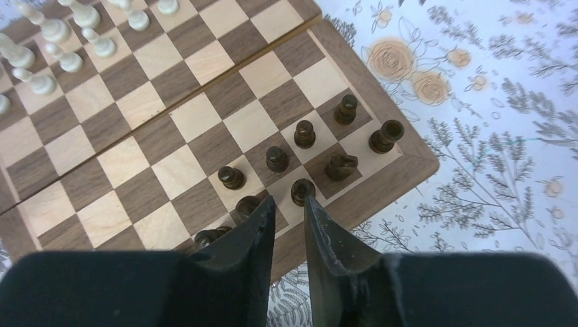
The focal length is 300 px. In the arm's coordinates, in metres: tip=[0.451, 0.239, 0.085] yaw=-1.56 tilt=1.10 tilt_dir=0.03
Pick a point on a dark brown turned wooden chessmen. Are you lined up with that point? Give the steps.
Dark brown turned wooden chessmen: at (232, 176)
Going straight down, the gripper lands at: (294, 211)
Error right in the picture ≈ -0.038 m
Error up in the picture ≈ 0.019 m
Picture right, in the arm's axes = (cos(yaw), sin(yaw)) = (cos(-1.56), sin(-1.56)) = (0.011, -1.000)
Picture up, in the arm's axes = (-sin(yaw), cos(yaw)) = (1.000, 0.011)
Move = error right × picture right + error up × picture up = -0.038 × (0.011, -1.000) + 0.019 × (1.000, 0.011) = (0.019, 0.038) m
Target = tip + move = (0.451, 0.239) + (0.019, 0.038) = (0.470, 0.277) m
Length of the move = √(0.019² + 0.038²) = 0.042 m
Lined up (within 0.02 m)? 0.042 ≥ 0.02, so no
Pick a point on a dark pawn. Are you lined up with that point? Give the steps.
Dark pawn: at (384, 137)
Going straight down, the gripper lands at: (294, 211)
Error right in the picture ≈ 0.057 m
Error up in the picture ≈ 0.043 m
Picture right, in the arm's axes = (cos(yaw), sin(yaw)) = (cos(-1.56), sin(-1.56)) = (0.011, -1.000)
Picture up, in the arm's axes = (-sin(yaw), cos(yaw)) = (1.000, 0.011)
Move = error right × picture right + error up × picture up = 0.057 × (0.011, -1.000) + 0.043 × (1.000, 0.011) = (0.044, -0.057) m
Target = tip + move = (0.451, 0.239) + (0.044, -0.057) = (0.495, 0.182) m
Length of the move = √(0.044² + (-0.057)²) = 0.072 m
Lined up (within 0.02 m)? 0.072 ≥ 0.02, so no
